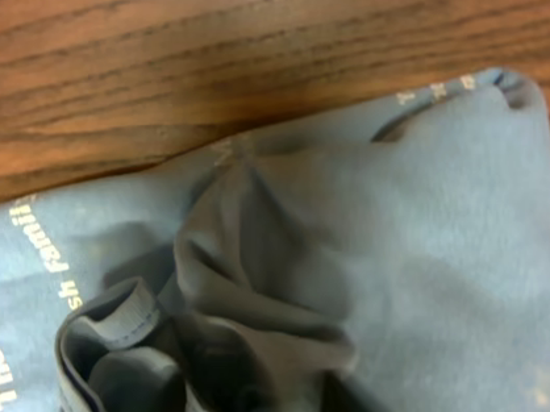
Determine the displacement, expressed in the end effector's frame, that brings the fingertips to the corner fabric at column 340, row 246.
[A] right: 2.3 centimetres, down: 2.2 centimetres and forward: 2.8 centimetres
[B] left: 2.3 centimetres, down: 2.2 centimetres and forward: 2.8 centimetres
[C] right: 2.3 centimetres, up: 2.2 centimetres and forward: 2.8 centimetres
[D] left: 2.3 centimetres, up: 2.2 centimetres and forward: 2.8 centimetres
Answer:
C
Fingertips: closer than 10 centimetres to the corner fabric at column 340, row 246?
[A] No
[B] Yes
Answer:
B
